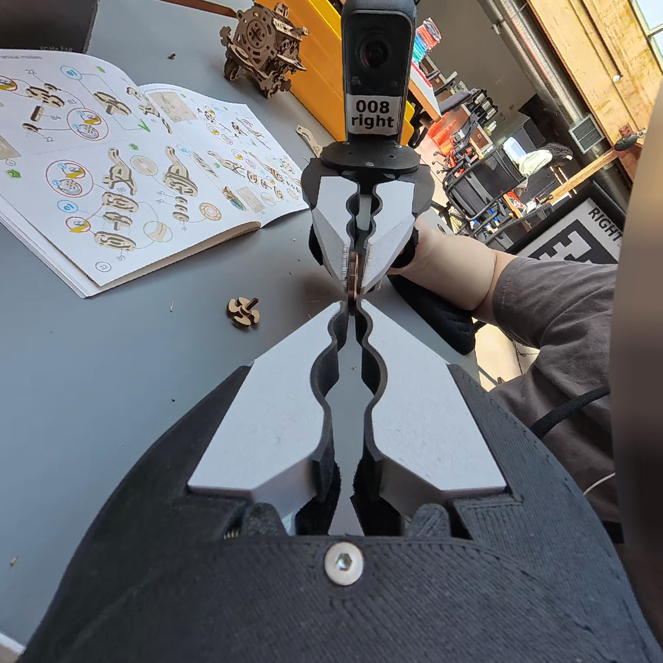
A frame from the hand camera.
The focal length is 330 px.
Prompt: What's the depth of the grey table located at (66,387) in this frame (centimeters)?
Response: Maybe 14.5 centimeters.

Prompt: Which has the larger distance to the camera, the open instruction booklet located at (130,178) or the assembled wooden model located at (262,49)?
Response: The assembled wooden model is further away.

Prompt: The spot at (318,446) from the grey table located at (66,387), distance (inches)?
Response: approx 5.0 inches

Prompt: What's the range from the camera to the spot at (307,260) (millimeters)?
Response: I'd say 313 millimeters.

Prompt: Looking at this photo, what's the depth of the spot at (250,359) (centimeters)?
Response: The depth is 21.3 centimeters.

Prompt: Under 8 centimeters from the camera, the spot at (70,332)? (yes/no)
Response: No.

